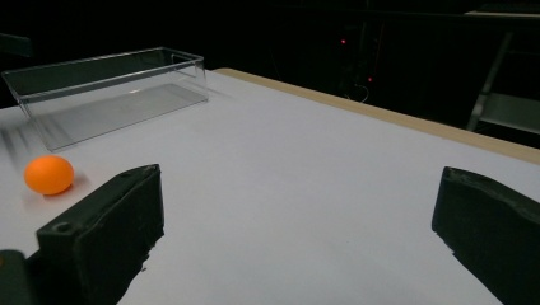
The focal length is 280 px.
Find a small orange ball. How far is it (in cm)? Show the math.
Position in the image: (50, 174)
Edge pixels: (49, 155), (49, 195)
Size in pixels = 195 − 155 = 40 px
True size ≈ 3.9 cm
Depth = focal length × true size ÷ size in pixels = 280 × 3.9 ÷ 40 = 27.3 cm
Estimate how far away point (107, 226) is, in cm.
6.5
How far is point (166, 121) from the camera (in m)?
0.432
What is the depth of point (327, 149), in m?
0.351
